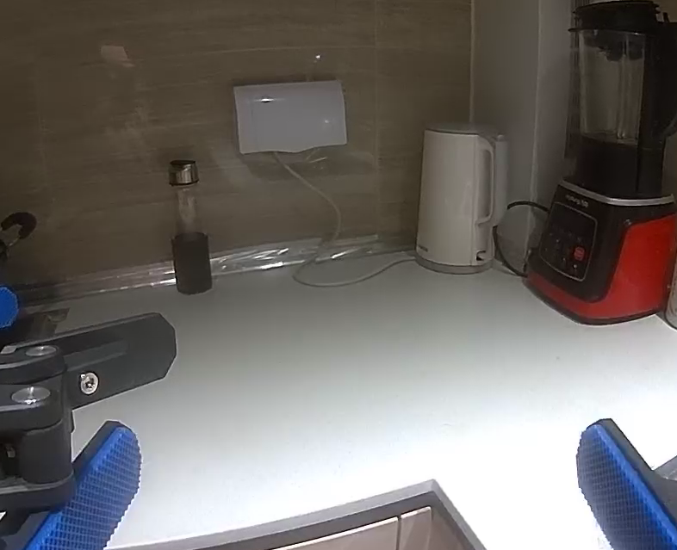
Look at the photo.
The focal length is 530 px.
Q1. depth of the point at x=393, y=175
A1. 99.5 cm

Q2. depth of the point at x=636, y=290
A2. 71.3 cm

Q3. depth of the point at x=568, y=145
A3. 86.4 cm

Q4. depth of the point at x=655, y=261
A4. 70.5 cm

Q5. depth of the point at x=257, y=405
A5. 58.7 cm

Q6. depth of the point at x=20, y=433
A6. 8.0 cm

